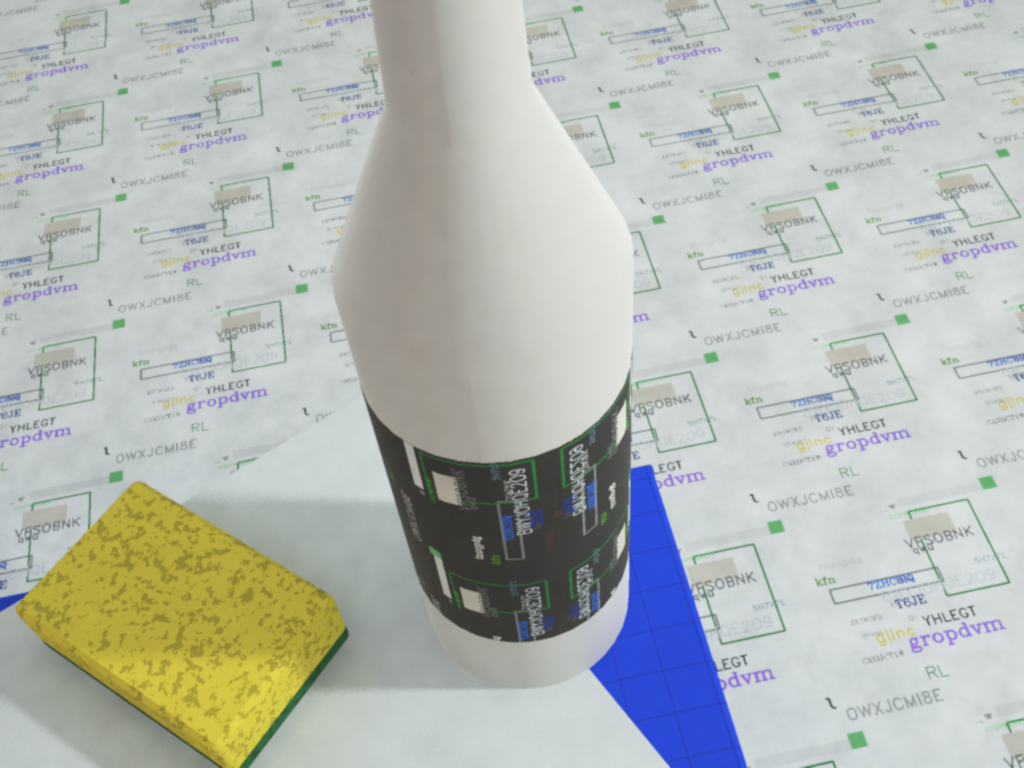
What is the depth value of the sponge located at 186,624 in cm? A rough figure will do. 41
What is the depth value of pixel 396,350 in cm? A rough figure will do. 27
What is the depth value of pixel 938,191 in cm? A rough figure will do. 145
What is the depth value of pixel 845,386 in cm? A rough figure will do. 128
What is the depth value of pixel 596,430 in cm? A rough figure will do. 31
